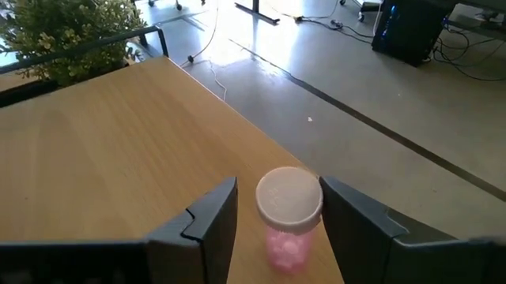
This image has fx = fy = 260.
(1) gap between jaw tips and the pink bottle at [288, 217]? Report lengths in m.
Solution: 0.020 m
